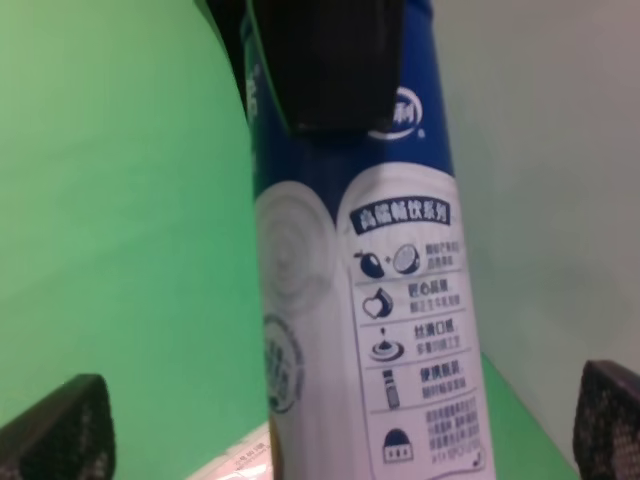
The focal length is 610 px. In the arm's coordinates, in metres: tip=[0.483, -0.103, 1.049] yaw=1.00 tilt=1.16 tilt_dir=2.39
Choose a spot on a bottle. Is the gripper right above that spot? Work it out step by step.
Bottle: at (350, 301)
Going straight down, the gripper lands at: (324, 403)
Gap right in the image ≈ 0.000 m
Gap up in the image ≈ 0.017 m
Image right, in the arm's axes = (cos(yaw), sin(yaw)) = (cos(1.00), sin(1.00)) = (0.540, 0.841)
Image up, in the arm's axes = (-sin(yaw), cos(yaw)) = (-0.841, 0.540)
Move = gap right * image right + gap up * image up = 0.000 * (0.540, 0.841) + 0.017 * (-0.841, 0.540) = (-0.014, 0.009) m
Goal = tip + move = (0.483, -0.103) + (-0.014, 0.009) = (0.469, -0.094) m
Length of the move = sqrt((-0.014)^2 + 0.009^2) = 0.017 m
Lined up (within 0.02 m)? 0.017 < 0.02, so yes
